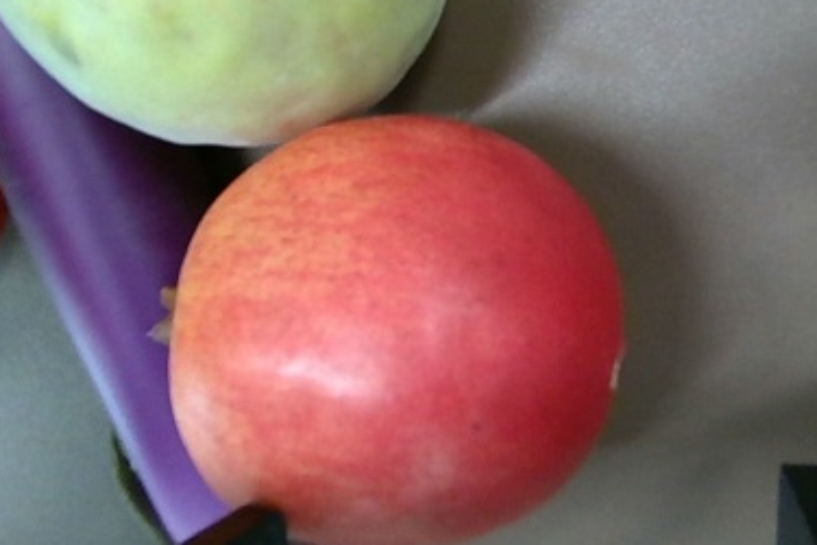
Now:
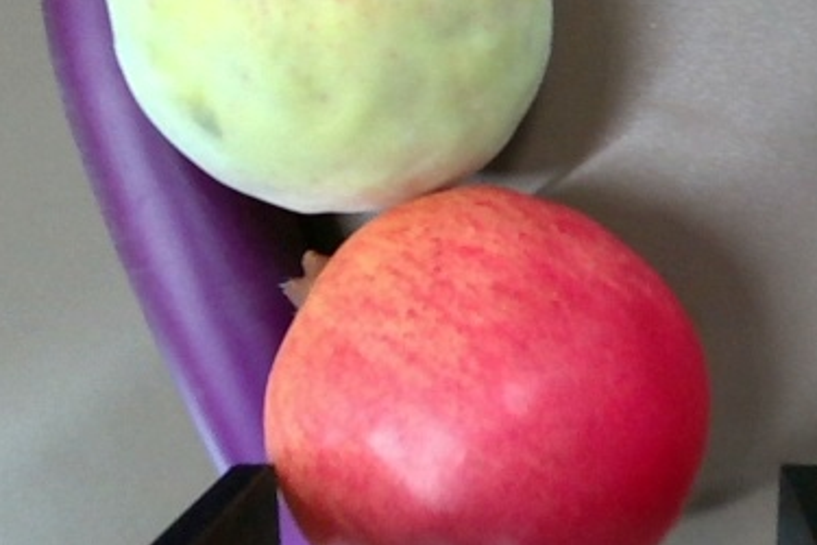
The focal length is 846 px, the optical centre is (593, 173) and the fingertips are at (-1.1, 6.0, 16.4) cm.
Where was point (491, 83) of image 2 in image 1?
[373, 30]
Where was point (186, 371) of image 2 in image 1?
[71, 287]
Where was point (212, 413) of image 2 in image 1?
[101, 328]
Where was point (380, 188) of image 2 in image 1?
[254, 128]
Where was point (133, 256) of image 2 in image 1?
[13, 165]
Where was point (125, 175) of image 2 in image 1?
[2, 81]
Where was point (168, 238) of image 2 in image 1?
[51, 149]
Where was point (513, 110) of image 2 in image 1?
[400, 54]
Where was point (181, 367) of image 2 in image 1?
[67, 282]
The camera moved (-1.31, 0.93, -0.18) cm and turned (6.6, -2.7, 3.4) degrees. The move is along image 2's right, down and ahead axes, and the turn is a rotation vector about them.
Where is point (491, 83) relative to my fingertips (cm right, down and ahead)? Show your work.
Match in image 1: (373, 30)
Lens distortion: small
With the camera's turn undone = (373, 30) rotated by (-6.6, 2.7, -3.4) degrees = (412, 142)
Shift in x = 412 − 491 = -79 px
Pixels from centre = 412 − 593 = -181 px
Depth = (focal length × move right − pixels from centre × move ahead) / shift = (846 × (-1.31) − (-181) × (-0.18)) / (-79) = (-1108.26 − 32.58) / (-79) = -1140.84 / (-79) = 14.4 cm
Right of the camera = (x − centre x) × depth / focal length = (491 − 593) × 14.4 / 846 = -1.7 cm
Down from the camera = (y − centre y) × depth / focal length = (83 − 173) × 14.4 / 846 = -1.5 cm
Offset = (right, down, depth) − fingertips = (-1.7, -1.5, 14.4) − (-1.1, 6.0, 16.4) = (-0.6, -7.5, -2.0) cm
Would the fingertips close on that exact spot? no
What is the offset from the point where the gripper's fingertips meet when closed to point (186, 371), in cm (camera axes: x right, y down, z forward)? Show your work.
Match in image 1: (71, 287)
Lens distortion: small
With the camera's turn undone = (71, 287) rotated by (-6.6, 2.7, -3.4) degrees = (123, 413)
Shift in x = 123 − 186 = -63 px
Pixels from centre = 123 − 593 = -470 px
Depth = (focal length × move right − pixels from centre × move ahead) / shift = (846 × (-1.31) − (-470) × (-0.18)) / (-63) = (-1108.26 − 84.6) / (-63) = -1192.86 / (-63) = 18.9 cm
Right of the camera = (x − centre x) × depth / focal length = (186 − 593) × 18.9 / 846 = -9.1 cm
Down from the camera = (y − centre y) × depth / focal length = (371 − 173) × 18.9 / 846 = 4.4 cm
Offset = (right, down, depth) − fingertips = (-9.1, 4.4, 18.9) − (-1.1, 6.0, 16.4) = (-8.0, -1.6, 2.5) cm
Would the fingertips close on that exact spot? no
